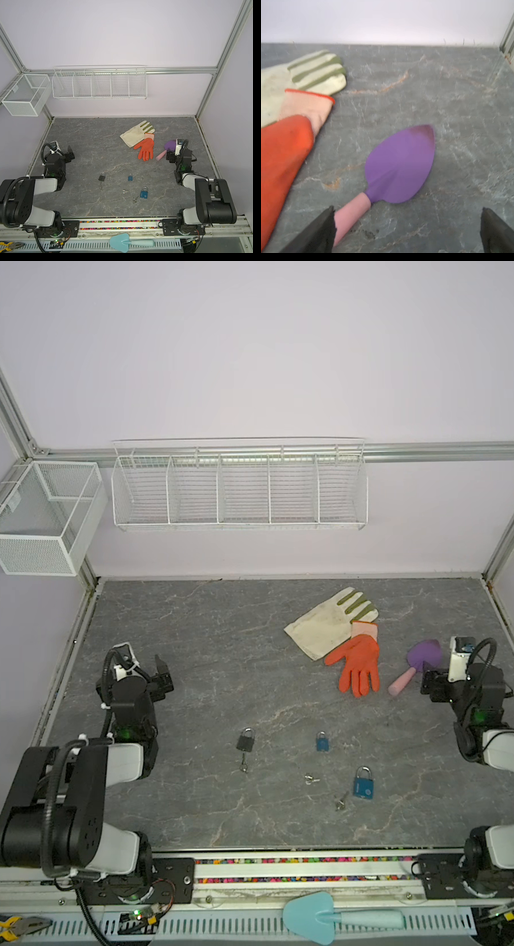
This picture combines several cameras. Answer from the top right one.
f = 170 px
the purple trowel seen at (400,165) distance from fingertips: 10.4 cm
